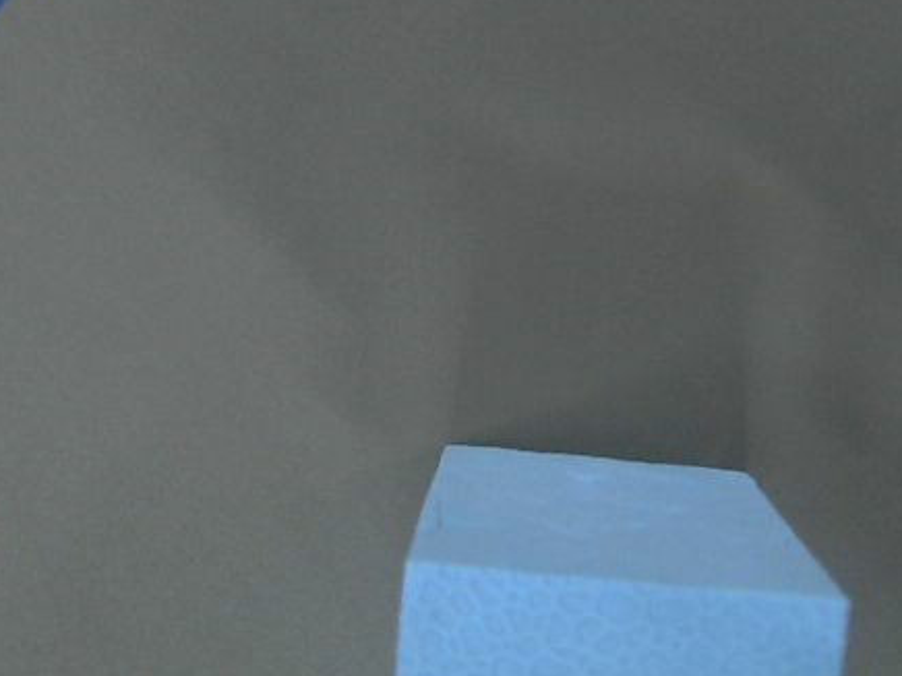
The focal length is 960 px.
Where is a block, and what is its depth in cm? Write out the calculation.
Position in the image: (613, 588)
Edge pixels: (404, 572), (826, 572)
Size in pixels = 826 - 404 = 422 px
Actual size ~ 5.9 cm
Depth = focal length * actual size / size in pixels = 960 * 5.9 / 422 = 13.4 cm
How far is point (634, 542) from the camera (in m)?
0.14
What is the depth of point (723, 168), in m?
0.19
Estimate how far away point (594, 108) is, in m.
0.20
